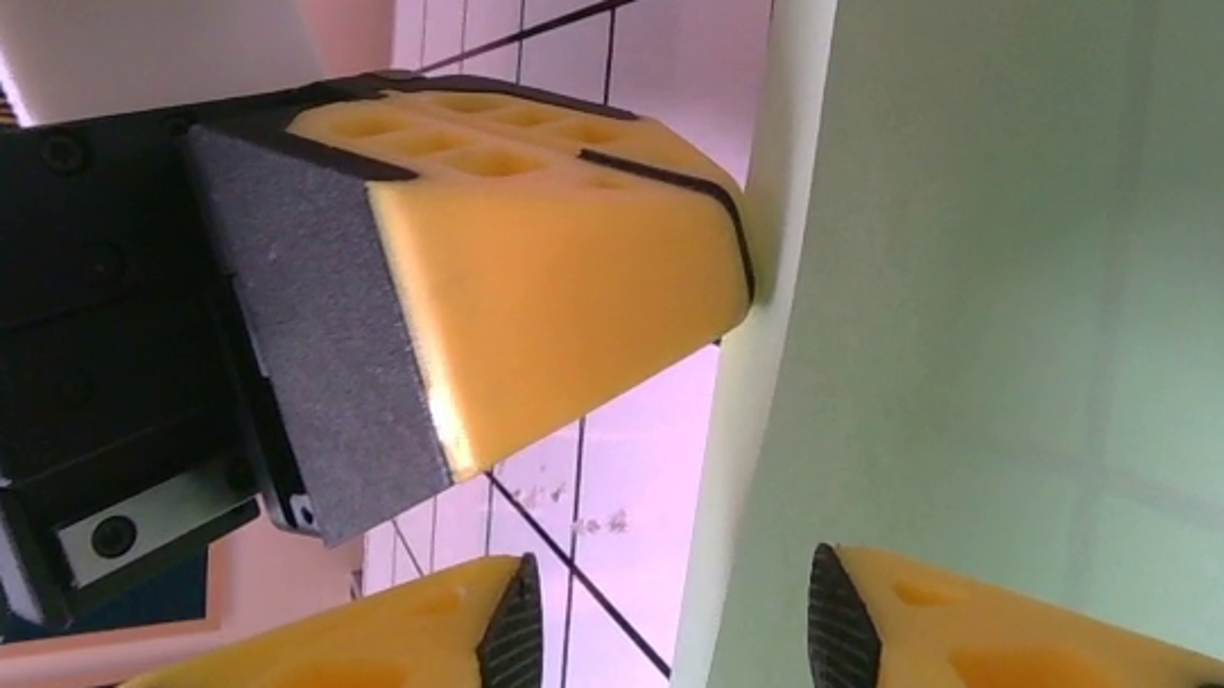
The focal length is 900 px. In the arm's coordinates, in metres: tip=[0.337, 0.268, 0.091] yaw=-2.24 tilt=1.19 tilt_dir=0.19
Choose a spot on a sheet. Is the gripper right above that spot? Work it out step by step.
Sheet: at (998, 213)
Where the gripper would land: (1160, 545)
Error right in the picture ≈ -0.022 m
Error up in the picture ≈ 0.054 m
Picture right, in the arm's axes = (cos(yaw), sin(yaw)) = (cos(-2.24), sin(-2.24)) = (-0.620, -0.784)
Picture up, in the arm's axes = (-sin(yaw), cos(yaw)) = (0.784, -0.620)
Move = error right * picture right + error up * picture up = -0.022 * (-0.620, -0.784) + 0.054 * (0.784, -0.620) = (0.056, -0.016) m
Target = tip + move = (0.337, 0.268) + (0.056, -0.016) = (0.393, 0.252) m
Length of the move = sqrt(0.056^2 + (-0.016)^2) = 0.058 m
Lined up (within 0.02 m)? 0.058 >= 0.02, so no
